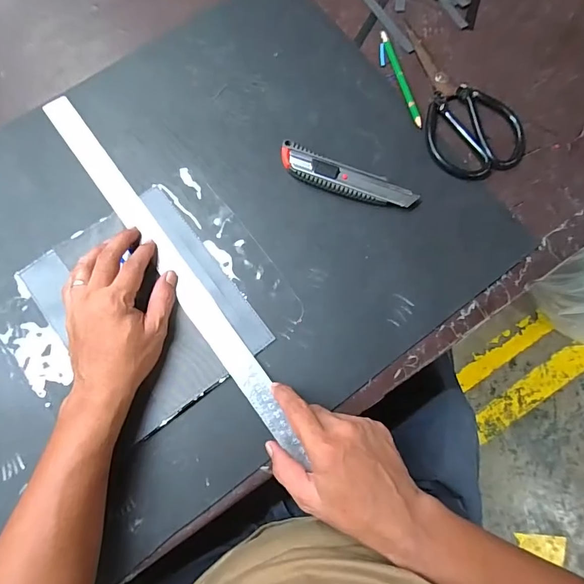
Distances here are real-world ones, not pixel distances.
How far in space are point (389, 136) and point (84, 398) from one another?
1.364ft

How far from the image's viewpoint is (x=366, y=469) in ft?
1.044

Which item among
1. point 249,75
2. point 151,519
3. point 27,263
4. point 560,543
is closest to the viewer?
point 151,519

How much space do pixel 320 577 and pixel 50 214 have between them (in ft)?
1.426

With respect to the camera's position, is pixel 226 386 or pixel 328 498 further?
pixel 226 386

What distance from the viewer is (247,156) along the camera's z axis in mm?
459

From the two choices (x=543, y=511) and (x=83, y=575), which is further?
(x=543, y=511)

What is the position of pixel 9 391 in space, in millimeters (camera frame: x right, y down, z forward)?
(-282, 100, 401)

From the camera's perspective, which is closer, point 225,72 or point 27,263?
point 27,263

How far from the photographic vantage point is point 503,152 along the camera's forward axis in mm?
460

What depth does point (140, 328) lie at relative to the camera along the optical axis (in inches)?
14.57

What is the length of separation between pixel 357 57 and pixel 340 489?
479mm

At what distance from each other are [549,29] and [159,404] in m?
0.642

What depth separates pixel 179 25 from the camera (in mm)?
501

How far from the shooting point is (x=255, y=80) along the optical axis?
0.481 m

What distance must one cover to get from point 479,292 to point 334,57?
32.8cm

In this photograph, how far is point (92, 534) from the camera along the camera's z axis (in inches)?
13.08

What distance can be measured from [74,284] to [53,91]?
0.841ft

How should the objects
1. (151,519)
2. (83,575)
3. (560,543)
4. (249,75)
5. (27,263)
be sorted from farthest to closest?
(560,543) > (249,75) > (27,263) > (151,519) > (83,575)

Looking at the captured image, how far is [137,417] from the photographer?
1.283 ft

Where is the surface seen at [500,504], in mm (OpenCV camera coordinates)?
(573, 584, 1103)

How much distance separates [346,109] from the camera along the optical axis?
18.56 inches

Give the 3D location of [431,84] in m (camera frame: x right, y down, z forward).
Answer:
(0.166, -0.247, 0.476)
